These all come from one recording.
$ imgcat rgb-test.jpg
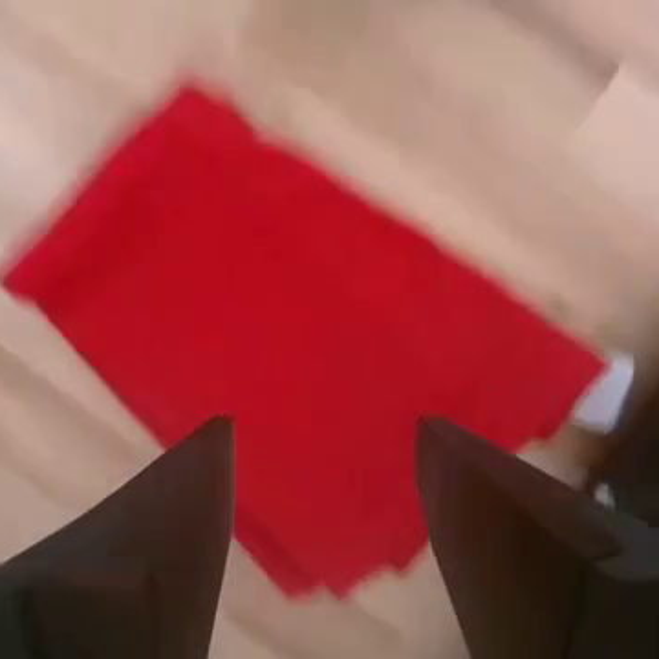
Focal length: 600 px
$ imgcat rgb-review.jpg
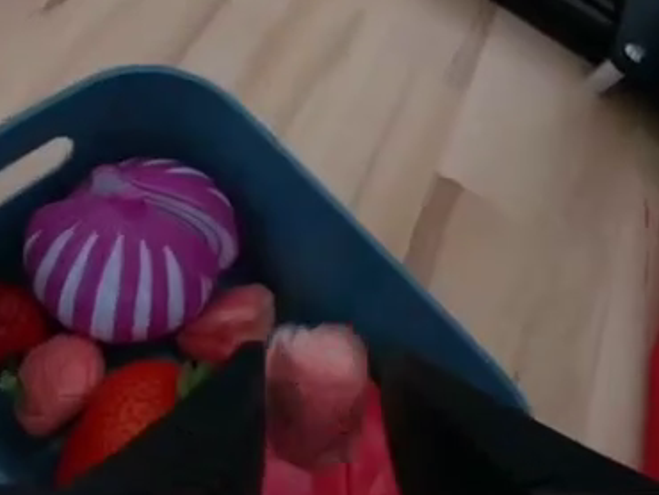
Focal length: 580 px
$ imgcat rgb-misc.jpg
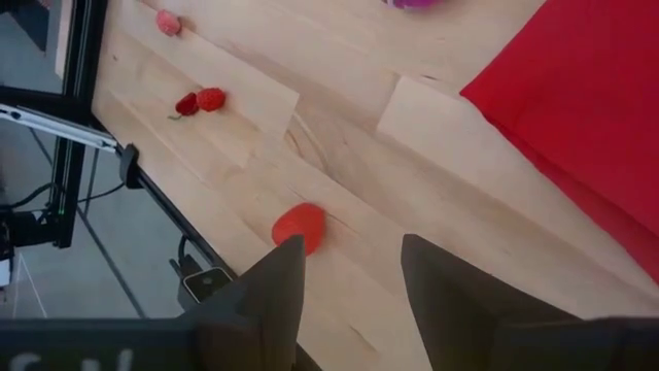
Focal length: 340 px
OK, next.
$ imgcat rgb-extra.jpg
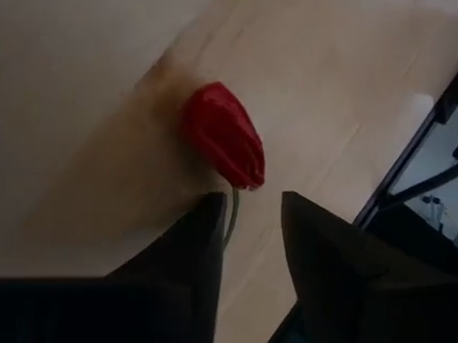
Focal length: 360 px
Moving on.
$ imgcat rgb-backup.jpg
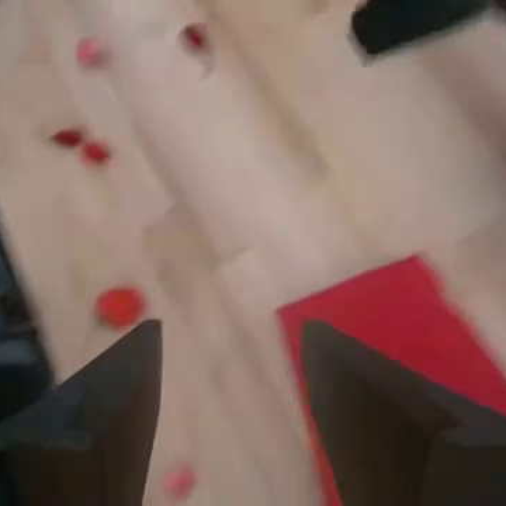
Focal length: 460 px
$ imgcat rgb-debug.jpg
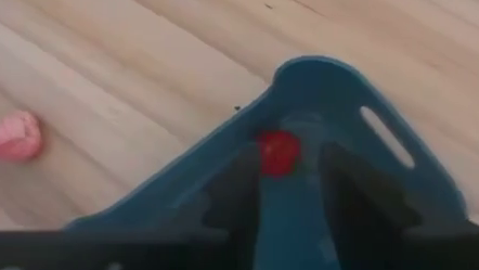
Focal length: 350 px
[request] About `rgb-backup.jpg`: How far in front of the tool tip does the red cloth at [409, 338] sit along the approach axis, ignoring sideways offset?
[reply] Something like 0.203 m.
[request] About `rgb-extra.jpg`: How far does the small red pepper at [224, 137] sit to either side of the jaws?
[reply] Roughly 0.009 m to the left for the small red pepper at [224, 137].
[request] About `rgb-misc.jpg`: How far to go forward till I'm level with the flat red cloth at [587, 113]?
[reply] That'd be 0.060 m.
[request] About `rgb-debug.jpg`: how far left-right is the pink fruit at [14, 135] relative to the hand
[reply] Probably 0.153 m to the left.
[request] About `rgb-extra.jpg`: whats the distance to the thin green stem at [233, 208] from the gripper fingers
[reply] It measures 0.007 m.
